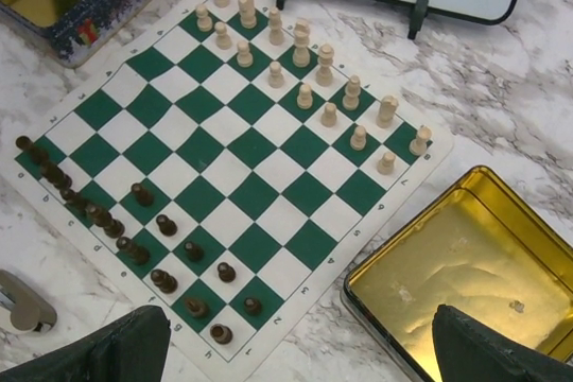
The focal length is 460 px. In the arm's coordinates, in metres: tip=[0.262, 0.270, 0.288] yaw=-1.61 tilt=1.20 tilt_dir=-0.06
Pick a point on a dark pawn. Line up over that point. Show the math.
Dark pawn: pixel (163, 280)
Going straight down, the gripper lands at: (300, 377)
Error right in the picture ≈ -0.116 m
Error up in the picture ≈ 0.080 m
Picture right, in the arm's axes = (cos(yaw), sin(yaw)) = (cos(-1.61), sin(-1.61)) = (-0.039, -0.999)
Picture up, in the arm's axes = (-sin(yaw), cos(yaw)) = (0.999, -0.039)
Move = error right * picture right + error up * picture up = -0.116 * (-0.039, -0.999) + 0.080 * (0.999, -0.039) = (0.084, 0.113) m
Target = tip + move = (0.262, 0.270) + (0.084, 0.113) = (0.346, 0.383) m
Distance to move = sqrt(0.084^2 + 0.113^2) = 0.141 m
Lined up to begin with (within 0.02 m)? 0.141 >= 0.02, so no
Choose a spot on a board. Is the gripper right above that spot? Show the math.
Board: pixel (178, 124)
Going straight down, the gripper lands at: (300, 377)
Error right in the picture ≈ -0.123 m
Error up in the picture ≈ 0.249 m
Picture right, in the arm's axes = (cos(yaw), sin(yaw)) = (cos(-1.61), sin(-1.61)) = (-0.039, -0.999)
Picture up, in the arm's axes = (-sin(yaw), cos(yaw)) = (0.999, -0.039)
Move = error right * picture right + error up * picture up = -0.123 * (-0.039, -0.999) + 0.249 * (0.999, -0.039) = (0.254, 0.113) m
Target = tip + move = (0.262, 0.270) + (0.254, 0.113) = (0.516, 0.383) m
Distance to move = sqrt(0.254^2 + 0.113^2) = 0.278 m
Lined up (within 0.02 m)? 0.278 >= 0.02, so no
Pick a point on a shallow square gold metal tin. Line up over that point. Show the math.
Shallow square gold metal tin: pixel (475, 257)
Going straight down, the gripper lands at: (300, 377)
Error right in the picture ≈ 0.167 m
Error up in the picture ≈ 0.109 m
Picture right, in the arm's axes = (cos(yaw), sin(yaw)) = (cos(-1.61), sin(-1.61)) = (-0.039, -0.999)
Picture up, in the arm's axes = (-sin(yaw), cos(yaw)) = (0.999, -0.039)
Move = error right * picture right + error up * picture up = 0.167 * (-0.039, -0.999) + 0.109 * (0.999, -0.039) = (0.102, -0.171) m
Target = tip + move = (0.262, 0.270) + (0.102, -0.171) = (0.364, 0.099) m
Distance to move = sqrt(0.102^2 + (-0.171)^2) = 0.199 m
Lined up to begin with (within 0.02 m)? 0.199 >= 0.02, so no
